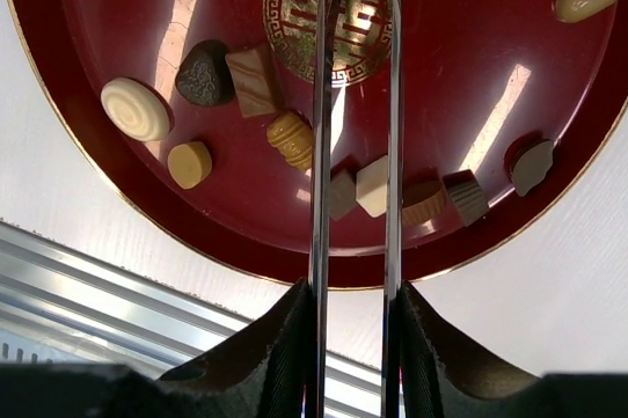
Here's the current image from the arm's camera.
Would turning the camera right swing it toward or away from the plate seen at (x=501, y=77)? Toward
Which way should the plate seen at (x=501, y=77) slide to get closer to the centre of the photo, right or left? Left
